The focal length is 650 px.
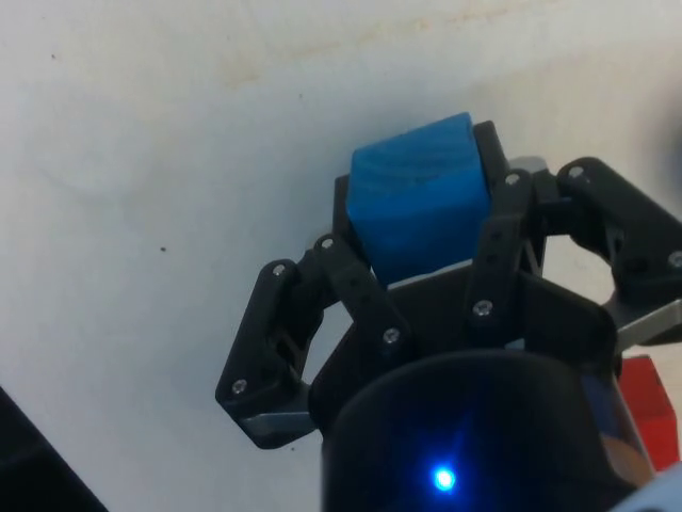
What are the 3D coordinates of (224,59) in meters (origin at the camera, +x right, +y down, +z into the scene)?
(-0.055, -0.097, 0.303)

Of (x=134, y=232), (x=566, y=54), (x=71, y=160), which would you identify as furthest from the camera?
(x=134, y=232)

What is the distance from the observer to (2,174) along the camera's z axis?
34.9 cm

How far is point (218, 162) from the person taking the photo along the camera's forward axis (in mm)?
335

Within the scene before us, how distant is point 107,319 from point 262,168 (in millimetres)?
153

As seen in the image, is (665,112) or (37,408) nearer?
(665,112)

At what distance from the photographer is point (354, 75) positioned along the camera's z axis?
11.92 inches

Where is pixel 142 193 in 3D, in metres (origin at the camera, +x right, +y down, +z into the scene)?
(-0.108, -0.040, 0.350)

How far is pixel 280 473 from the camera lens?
486mm

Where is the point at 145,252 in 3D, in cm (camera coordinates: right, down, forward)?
(-11.3, -0.9, 37.3)

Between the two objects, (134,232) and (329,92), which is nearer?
(329,92)

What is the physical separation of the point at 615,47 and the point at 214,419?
338 mm

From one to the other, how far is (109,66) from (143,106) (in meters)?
0.023

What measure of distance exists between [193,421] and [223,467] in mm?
53

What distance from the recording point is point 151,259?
37.6 cm

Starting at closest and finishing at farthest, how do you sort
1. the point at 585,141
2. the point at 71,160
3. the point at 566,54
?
the point at 566,54 < the point at 585,141 < the point at 71,160

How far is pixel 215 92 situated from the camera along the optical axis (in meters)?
0.313

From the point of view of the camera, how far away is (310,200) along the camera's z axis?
34.4 cm

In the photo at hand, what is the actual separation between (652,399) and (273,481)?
27.4cm

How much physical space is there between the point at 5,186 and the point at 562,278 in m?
0.309

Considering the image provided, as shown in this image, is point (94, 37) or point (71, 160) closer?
point (94, 37)

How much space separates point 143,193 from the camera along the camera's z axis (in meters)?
0.350

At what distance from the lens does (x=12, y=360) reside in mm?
436
